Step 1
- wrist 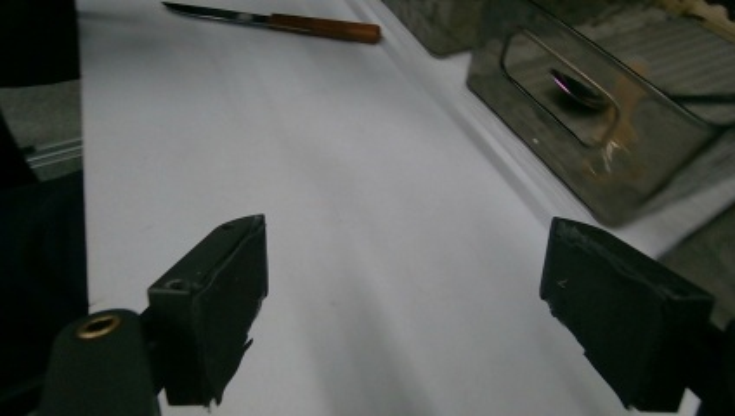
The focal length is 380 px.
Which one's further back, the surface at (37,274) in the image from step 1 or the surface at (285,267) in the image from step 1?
Ranking the surface at (37,274) in the image from step 1 and the surface at (285,267) in the image from step 1 by depth, the farther comes out as the surface at (37,274) in the image from step 1.
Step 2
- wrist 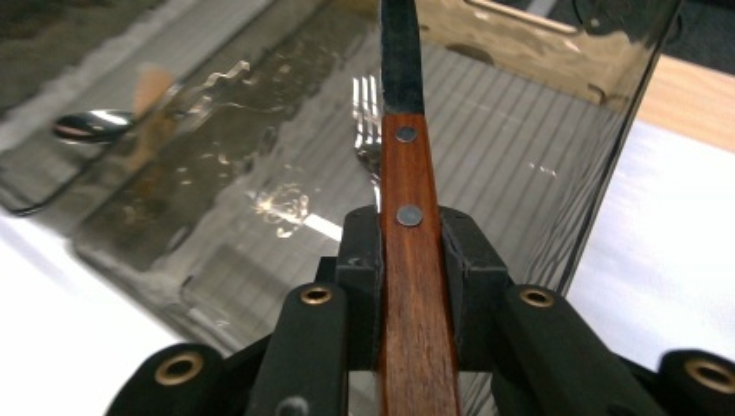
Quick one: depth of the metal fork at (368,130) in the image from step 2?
The distance from the camera to the metal fork at (368,130) in the image from step 2 is 0.242 metres.
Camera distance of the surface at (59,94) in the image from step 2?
The depth of the surface at (59,94) in the image from step 2 is 0.270 metres.
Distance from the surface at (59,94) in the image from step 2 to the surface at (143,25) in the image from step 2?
The real-world distance between the surface at (143,25) in the image from step 2 and the surface at (59,94) in the image from step 2 is approximately 0.082 metres.
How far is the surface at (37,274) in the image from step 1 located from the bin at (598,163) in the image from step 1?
The vector from the surface at (37,274) in the image from step 1 to the bin at (598,163) in the image from step 1 has a length of 0.346 metres.
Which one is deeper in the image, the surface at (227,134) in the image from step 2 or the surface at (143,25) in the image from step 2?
Between the surface at (143,25) in the image from step 2 and the surface at (227,134) in the image from step 2, the object deeper in the scene is the surface at (143,25) in the image from step 2.
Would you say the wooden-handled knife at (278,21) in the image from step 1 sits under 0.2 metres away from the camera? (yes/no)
No
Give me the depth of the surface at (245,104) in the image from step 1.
The surface at (245,104) in the image from step 1 appears at a camera distance of 0.269 metres.
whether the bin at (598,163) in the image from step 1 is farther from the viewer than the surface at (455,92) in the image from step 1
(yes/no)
No
